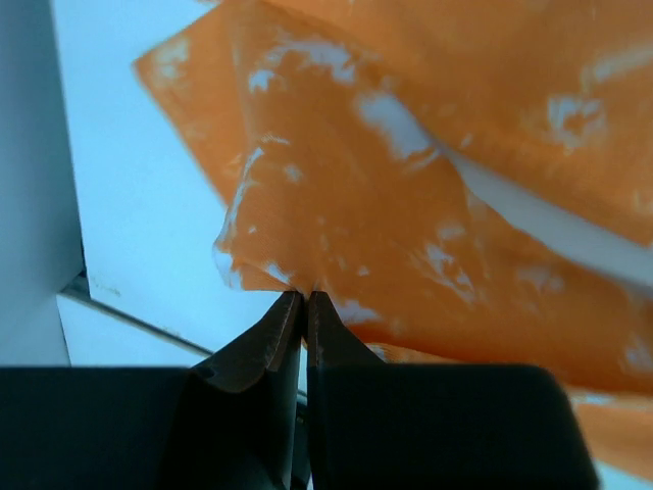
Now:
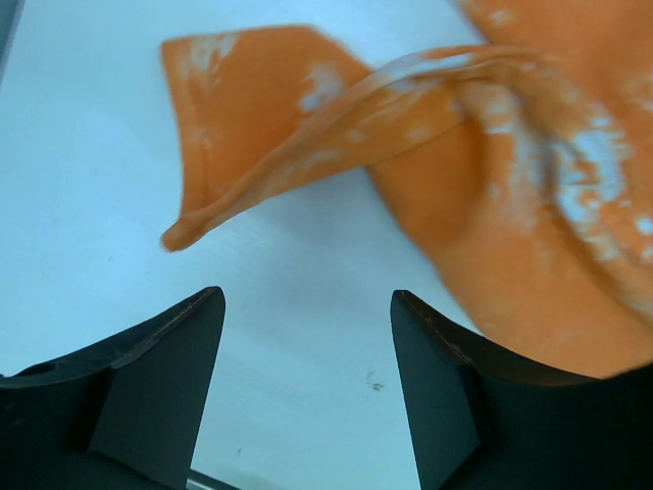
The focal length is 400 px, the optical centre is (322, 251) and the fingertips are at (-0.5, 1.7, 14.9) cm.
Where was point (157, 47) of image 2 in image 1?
[133, 67]
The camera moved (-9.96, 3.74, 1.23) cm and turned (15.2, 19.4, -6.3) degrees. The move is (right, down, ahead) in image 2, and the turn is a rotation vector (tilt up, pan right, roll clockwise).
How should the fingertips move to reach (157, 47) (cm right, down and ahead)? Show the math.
In image 1: (133, 67)
Lens distortion: small
Corrected for the turn = (133, 67) rotated by (-15.2, -19.4, 6.3) degrees = (-19, 127)
Parallax in x = -19 - 157 = -176 px
Pixels from centre = -19 - 322 = -341 px
Depth = (focal length * move right - pixels from centre * move ahead) / parallax = (400 * (-9.96) - (-341) * 1.23) / (-176) = (-3984 - (-419.43)) / (-176) = -3564.57 / (-176) = 20.3 cm
Right of the camera ~ -8.4 cm
Down from the camera ~ -10.6 cm
Offset = (right, down, depth) - fingertips = (-8.4, -10.6, 20.3) - (-0.5, 1.7, 14.9) = (-7.9, -12.3, 5.4) cm
Would closing now pinch that exact spot? no
